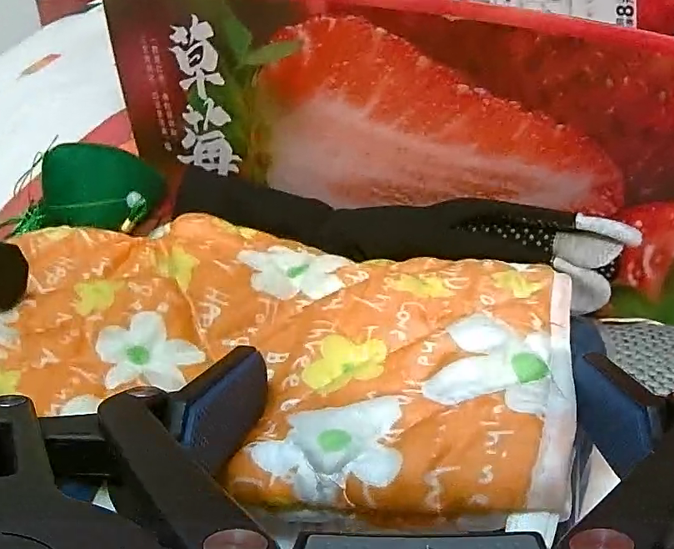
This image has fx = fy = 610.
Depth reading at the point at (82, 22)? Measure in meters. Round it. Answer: 0.61m
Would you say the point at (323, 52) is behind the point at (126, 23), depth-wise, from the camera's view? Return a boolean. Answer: false
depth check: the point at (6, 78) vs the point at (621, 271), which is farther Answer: the point at (6, 78)
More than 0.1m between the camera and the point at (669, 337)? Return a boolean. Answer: true
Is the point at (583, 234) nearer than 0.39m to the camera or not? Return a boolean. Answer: true
